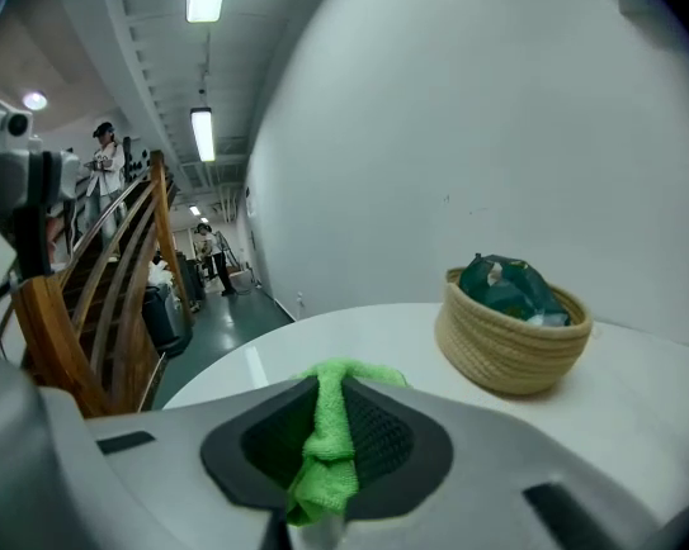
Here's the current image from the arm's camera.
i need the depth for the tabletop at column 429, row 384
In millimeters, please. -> Roughly 179 mm.
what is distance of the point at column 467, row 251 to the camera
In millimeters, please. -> The depth is 403 mm.
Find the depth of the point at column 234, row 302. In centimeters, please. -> Around 290.5 cm.
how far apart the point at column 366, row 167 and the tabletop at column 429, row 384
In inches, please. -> Just about 25.7 in.
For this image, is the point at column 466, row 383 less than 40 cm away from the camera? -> Yes.
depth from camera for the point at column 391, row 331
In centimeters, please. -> Approximately 29.5 cm.
